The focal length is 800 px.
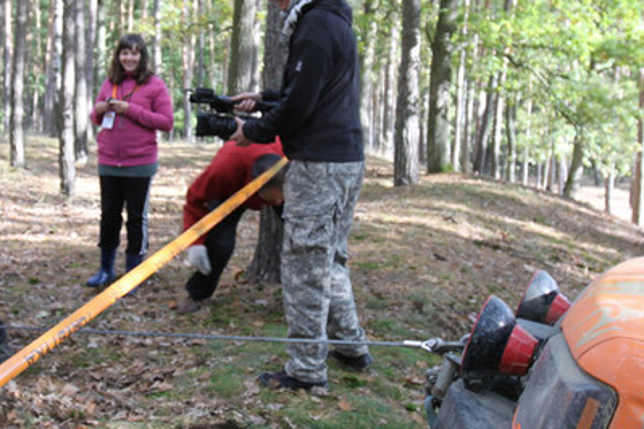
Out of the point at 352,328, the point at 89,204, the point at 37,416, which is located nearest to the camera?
the point at 37,416

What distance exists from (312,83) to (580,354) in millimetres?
2515

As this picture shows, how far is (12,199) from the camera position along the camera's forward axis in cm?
1414

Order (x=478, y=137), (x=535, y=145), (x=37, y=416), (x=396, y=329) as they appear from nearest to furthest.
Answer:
(x=37, y=416) → (x=396, y=329) → (x=478, y=137) → (x=535, y=145)

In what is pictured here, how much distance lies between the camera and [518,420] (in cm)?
267

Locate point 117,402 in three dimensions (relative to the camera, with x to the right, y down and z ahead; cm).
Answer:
(-123, 113, 472)

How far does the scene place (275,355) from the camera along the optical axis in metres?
5.59

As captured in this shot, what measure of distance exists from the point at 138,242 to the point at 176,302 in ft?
2.12

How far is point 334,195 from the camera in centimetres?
466

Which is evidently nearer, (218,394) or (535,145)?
(218,394)

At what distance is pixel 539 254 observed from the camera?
12.0 meters

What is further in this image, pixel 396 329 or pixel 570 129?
pixel 570 129

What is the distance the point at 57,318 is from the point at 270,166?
2238mm

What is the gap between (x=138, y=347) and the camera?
586 centimetres

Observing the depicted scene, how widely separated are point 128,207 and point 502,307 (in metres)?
4.75

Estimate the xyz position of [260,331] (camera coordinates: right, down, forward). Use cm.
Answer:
(-47, 88, 602)

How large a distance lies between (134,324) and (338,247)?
2277 mm

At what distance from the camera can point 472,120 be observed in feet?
135

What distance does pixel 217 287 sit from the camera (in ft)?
24.1

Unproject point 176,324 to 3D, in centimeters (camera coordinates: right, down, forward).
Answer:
(-117, 89, 633)

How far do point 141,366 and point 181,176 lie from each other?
14480mm

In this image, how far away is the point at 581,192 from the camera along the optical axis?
5498cm

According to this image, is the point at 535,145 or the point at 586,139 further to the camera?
the point at 535,145
